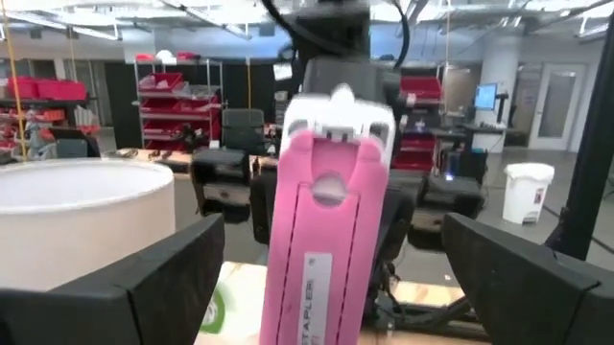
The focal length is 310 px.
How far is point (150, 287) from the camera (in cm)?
6.4
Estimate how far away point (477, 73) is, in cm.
487.8
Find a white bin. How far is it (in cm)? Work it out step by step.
Location: (530, 175)
Endpoints: (527, 222), (530, 162)
Apparent size = sqrt((530 - 527)^2 + (222 - 162)^2) = 60 px
True size: about 66.2 cm
Distance from the camera = focal length * true size / apparent size = 310 * 66.2 / 60 = 342.0 cm
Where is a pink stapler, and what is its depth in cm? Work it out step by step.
Location: (338, 139)
Endpoints: (275, 210), (378, 225)
Apparent size = sqrt((378 - 275)^2 + (225 - 210)^2) = 104 px
True size: about 3.5 cm
Distance from the camera = focal length * true size / apparent size = 310 * 3.5 / 104 = 10.4 cm
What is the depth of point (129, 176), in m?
0.319
